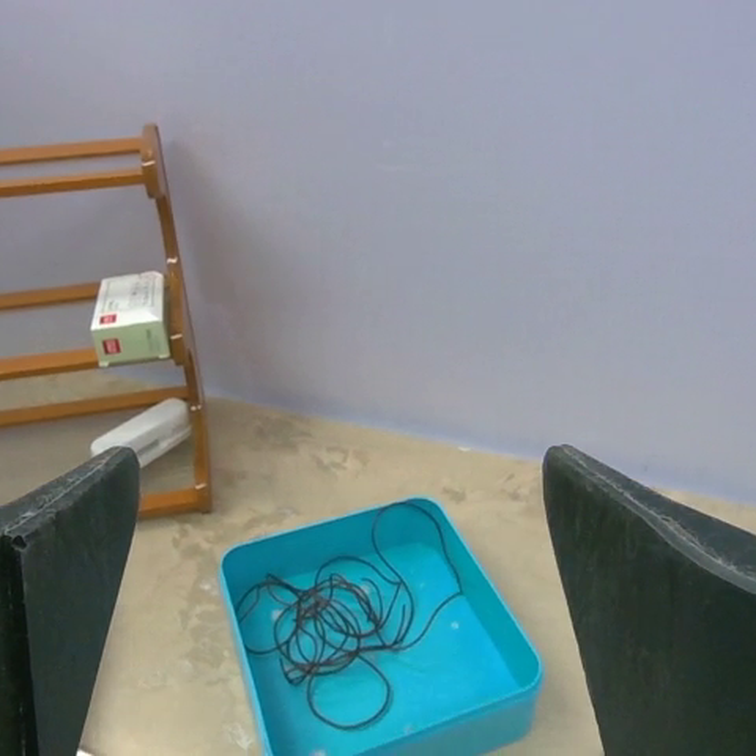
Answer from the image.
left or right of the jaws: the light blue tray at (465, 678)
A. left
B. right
B.
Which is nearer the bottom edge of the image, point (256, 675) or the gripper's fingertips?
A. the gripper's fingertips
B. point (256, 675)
B.
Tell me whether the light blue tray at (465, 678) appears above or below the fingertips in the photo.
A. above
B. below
B.
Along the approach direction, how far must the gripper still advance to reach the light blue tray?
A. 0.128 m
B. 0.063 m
B.
